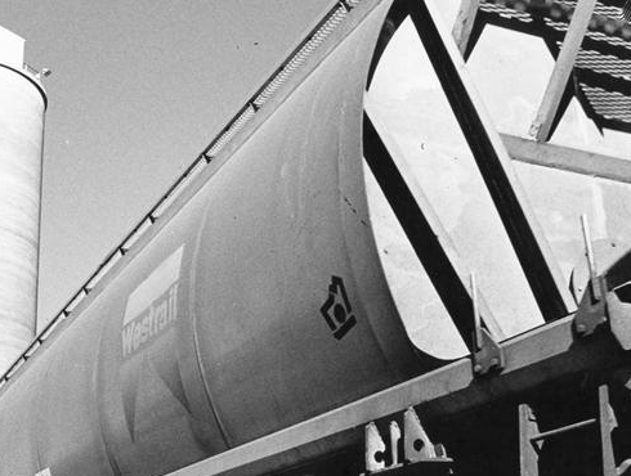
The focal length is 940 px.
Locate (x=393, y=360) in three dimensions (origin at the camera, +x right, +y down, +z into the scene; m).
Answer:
(0.34, 0.54, 4.10)

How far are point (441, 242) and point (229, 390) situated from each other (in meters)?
1.72

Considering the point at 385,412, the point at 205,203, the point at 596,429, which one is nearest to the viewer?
the point at 596,429

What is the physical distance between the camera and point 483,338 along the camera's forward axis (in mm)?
3631

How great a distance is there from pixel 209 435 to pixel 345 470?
47.6 inches

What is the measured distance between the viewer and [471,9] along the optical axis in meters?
4.46

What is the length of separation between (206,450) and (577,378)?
2.77 m

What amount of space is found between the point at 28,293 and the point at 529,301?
30876 mm

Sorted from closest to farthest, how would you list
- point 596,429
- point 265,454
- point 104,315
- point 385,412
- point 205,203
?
point 596,429
point 385,412
point 265,454
point 205,203
point 104,315

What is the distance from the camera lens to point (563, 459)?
3.65m

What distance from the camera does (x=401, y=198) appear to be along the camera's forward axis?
4.22 metres

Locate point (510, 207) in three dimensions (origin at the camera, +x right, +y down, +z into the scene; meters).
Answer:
(0.87, -0.13, 4.27)

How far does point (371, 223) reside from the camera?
162 inches

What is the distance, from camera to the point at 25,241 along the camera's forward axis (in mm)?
33186

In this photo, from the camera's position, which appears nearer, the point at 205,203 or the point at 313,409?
the point at 313,409

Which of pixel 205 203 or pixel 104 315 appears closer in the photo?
pixel 205 203

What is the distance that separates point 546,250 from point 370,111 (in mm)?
997

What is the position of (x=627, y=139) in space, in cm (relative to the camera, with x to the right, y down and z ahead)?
(159, -50, 492)

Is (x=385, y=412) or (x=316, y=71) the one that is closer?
(x=385, y=412)

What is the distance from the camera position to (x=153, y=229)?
7.54 m

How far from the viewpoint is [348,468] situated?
15.0 feet

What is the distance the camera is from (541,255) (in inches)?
164

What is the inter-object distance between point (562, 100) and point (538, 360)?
5.70 ft
